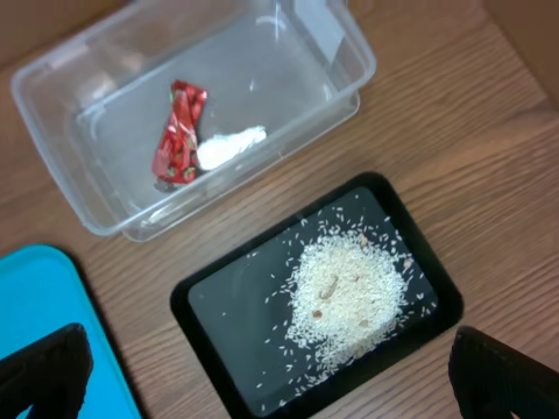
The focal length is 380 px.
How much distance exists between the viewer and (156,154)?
16.41 inches

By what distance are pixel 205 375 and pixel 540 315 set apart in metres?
0.391

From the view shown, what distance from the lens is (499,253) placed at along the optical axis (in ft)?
1.470

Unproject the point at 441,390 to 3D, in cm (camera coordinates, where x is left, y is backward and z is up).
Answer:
(-18.3, -42.8, -20.4)

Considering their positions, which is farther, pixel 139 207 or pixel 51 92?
pixel 139 207

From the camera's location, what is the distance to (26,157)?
449 mm

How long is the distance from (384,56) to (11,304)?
53.9cm

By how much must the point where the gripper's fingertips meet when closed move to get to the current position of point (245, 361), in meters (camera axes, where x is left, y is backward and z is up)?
(0.036, -0.331, -0.138)

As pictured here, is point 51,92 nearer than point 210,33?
Yes

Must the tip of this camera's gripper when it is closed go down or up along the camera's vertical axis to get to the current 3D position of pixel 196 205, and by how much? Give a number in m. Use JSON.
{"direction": "up", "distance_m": 0.039}

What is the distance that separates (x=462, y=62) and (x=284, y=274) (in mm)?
343

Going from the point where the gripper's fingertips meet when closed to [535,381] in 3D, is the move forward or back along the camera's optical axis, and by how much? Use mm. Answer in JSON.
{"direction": "back", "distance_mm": 27}

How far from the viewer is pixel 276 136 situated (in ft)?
1.165

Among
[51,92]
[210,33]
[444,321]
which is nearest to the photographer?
[51,92]

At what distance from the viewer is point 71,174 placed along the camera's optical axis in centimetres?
35.7

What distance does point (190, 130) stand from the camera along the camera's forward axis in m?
0.421

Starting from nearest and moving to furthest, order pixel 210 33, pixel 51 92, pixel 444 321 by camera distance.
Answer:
pixel 51 92, pixel 444 321, pixel 210 33

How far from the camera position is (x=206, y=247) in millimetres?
441

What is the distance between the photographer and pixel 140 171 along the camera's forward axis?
444 millimetres

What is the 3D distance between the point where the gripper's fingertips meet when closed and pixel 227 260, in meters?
0.345

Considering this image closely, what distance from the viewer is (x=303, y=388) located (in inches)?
16.70

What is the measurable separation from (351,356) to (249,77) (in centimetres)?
34.9

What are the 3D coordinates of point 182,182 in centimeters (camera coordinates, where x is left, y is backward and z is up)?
(10.4, -40.1, 2.9)

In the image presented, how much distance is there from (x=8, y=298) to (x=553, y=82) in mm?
692

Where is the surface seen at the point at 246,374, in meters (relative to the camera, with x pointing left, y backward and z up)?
(0.038, -0.425, -0.186)

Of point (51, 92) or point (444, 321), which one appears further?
point (444, 321)

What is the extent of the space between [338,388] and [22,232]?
41.0cm
